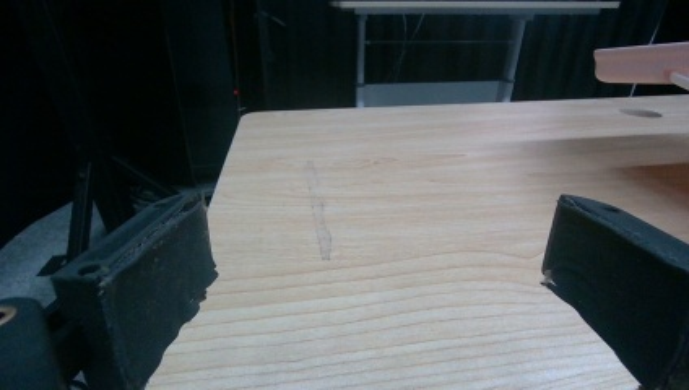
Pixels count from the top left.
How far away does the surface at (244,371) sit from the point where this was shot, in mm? 151
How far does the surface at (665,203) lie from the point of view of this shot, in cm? 27.2
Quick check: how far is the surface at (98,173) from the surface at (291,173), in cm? 56.7
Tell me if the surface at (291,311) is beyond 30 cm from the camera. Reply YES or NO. NO
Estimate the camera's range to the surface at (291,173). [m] 0.326
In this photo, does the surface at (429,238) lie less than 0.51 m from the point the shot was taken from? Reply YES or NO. YES
